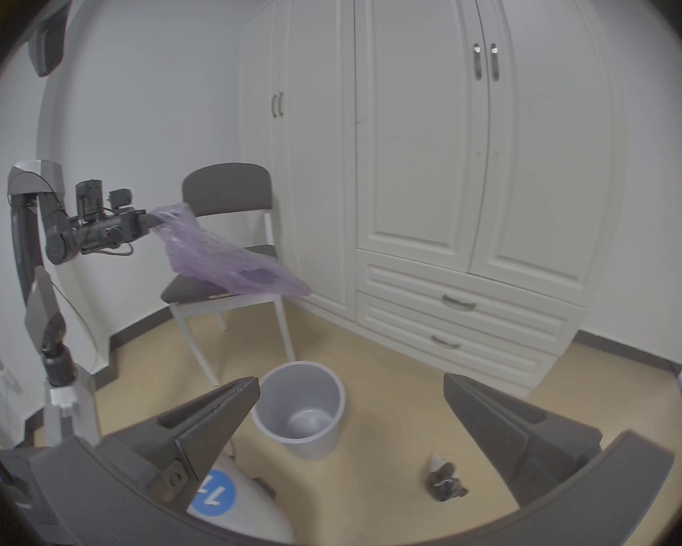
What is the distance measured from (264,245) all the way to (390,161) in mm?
611

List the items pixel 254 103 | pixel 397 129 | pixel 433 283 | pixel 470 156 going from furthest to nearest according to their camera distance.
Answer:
pixel 254 103
pixel 433 283
pixel 397 129
pixel 470 156

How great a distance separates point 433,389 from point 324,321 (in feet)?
2.076

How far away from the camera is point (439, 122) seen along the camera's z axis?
1.412 ft

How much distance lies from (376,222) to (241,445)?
0.870m

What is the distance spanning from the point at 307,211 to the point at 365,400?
0.787 metres

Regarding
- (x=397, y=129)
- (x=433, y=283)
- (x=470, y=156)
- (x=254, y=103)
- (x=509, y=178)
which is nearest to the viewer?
(x=509, y=178)

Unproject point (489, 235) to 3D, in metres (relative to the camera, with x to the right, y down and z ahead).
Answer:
(0.406, -0.106, 0.466)

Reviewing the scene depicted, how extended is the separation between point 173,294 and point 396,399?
0.811m

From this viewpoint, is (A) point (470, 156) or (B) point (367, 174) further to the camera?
(B) point (367, 174)

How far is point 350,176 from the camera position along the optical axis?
2.161 feet

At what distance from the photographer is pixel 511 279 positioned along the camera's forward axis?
1.503ft

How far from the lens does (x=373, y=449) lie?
1.561 feet

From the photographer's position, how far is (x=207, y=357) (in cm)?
80.4

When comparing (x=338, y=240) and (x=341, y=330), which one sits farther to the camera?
(x=341, y=330)

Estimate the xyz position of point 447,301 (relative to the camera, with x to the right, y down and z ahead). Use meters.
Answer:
(0.349, 0.092, 0.605)

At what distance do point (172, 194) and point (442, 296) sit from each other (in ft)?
4.487

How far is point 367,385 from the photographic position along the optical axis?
0.698 m

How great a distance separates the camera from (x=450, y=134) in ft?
1.406

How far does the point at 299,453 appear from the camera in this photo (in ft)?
1.368

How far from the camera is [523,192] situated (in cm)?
37.1

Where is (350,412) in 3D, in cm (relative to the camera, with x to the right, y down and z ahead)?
(2.9, 47.7, 60.0)

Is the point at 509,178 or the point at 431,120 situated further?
the point at 431,120
